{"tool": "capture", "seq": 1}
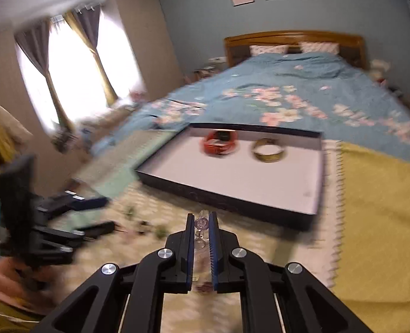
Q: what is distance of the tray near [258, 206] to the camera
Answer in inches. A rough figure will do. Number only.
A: 7
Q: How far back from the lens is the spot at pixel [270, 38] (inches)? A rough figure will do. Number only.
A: 65
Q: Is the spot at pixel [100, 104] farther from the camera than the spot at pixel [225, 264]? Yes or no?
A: yes
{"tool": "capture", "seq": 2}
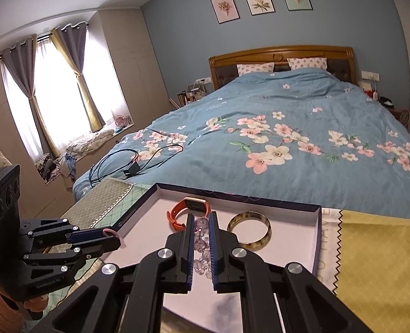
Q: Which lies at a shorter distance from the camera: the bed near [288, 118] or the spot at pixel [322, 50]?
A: bed near [288, 118]
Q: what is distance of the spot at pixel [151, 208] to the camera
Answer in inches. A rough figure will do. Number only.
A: 13
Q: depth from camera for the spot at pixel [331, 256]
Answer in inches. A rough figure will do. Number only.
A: 6
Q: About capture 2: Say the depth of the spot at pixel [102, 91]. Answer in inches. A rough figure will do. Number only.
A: 85
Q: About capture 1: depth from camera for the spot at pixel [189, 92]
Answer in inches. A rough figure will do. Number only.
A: 49
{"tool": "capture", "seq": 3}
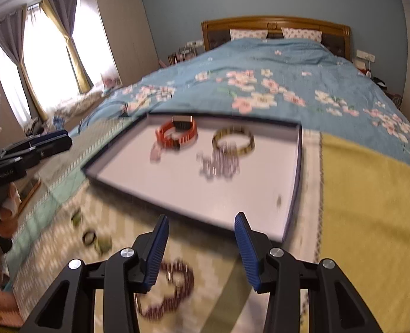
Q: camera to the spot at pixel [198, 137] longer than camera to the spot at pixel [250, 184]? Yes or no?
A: yes
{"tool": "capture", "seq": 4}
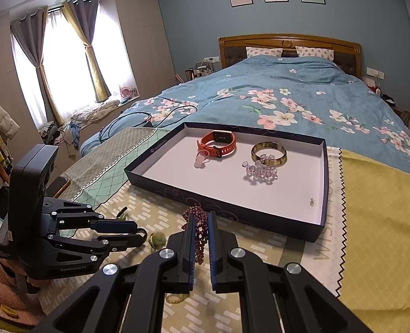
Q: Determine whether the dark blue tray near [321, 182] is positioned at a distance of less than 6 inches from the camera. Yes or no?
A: no
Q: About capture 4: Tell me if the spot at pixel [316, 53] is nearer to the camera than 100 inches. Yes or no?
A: yes
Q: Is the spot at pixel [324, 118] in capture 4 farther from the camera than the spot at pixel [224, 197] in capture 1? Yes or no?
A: yes
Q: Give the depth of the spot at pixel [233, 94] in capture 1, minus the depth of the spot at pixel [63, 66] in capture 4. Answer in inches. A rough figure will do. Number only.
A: -30
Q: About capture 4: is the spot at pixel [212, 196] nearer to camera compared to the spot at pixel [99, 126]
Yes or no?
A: yes
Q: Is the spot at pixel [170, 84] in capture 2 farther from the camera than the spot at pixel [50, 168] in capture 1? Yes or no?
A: yes
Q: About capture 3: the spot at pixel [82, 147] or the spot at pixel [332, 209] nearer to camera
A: spot at pixel [332, 209]
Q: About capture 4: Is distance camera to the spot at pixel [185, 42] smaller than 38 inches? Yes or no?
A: no
